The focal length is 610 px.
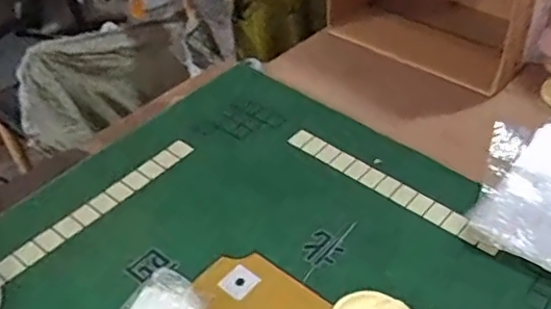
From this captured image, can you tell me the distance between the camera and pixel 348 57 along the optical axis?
1286 millimetres

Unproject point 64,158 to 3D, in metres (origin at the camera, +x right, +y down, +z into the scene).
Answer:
(-0.366, 0.007, 1.137)

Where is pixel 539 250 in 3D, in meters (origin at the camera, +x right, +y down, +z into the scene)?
(0.368, 0.134, 0.810)

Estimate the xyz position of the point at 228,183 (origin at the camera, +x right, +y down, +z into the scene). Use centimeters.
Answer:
(-7.7, 5.0, 108.1)

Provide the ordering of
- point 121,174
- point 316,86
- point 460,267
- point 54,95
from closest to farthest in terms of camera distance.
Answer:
point 460,267
point 121,174
point 316,86
point 54,95

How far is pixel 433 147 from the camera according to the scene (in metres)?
0.99

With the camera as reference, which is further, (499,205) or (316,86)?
(316,86)

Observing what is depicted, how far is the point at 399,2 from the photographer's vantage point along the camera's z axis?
1283 mm

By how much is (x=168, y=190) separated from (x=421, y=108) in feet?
1.79

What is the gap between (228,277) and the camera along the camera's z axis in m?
0.86

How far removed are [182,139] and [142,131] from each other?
0.07 meters

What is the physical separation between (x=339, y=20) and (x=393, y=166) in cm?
45.0

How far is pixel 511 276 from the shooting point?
806 millimetres

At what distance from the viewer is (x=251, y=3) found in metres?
1.44

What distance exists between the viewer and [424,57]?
1.22m

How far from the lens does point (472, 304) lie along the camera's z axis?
80.7 cm

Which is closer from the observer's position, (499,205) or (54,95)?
(499,205)

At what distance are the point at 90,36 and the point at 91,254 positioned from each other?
1.937ft

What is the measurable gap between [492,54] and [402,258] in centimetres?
49.7

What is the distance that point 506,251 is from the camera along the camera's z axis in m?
0.81

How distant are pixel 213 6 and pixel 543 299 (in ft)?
6.71

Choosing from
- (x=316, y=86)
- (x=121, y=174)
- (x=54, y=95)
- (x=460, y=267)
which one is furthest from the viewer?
(x=54, y=95)
